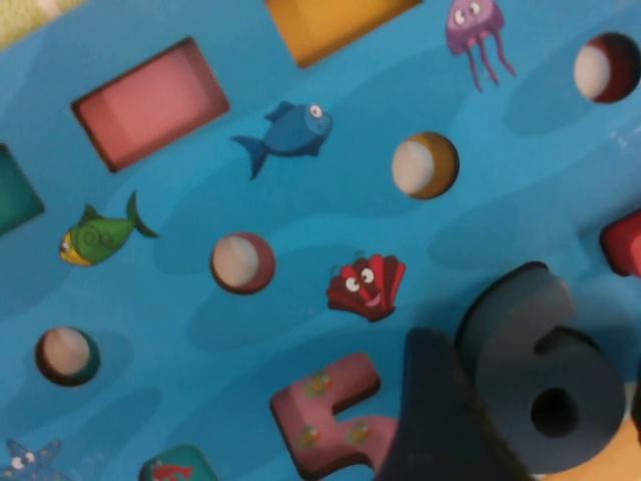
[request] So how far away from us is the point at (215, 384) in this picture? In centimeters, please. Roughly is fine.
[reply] about 12 centimeters
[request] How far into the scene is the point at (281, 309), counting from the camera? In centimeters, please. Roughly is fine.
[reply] about 12 centimeters
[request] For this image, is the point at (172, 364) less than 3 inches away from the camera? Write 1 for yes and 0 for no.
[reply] 0
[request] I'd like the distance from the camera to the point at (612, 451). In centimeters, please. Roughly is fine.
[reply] about 13 centimeters
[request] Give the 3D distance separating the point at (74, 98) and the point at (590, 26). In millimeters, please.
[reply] about 94 millimeters
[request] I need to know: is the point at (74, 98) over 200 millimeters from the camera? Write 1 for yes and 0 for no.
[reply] 0
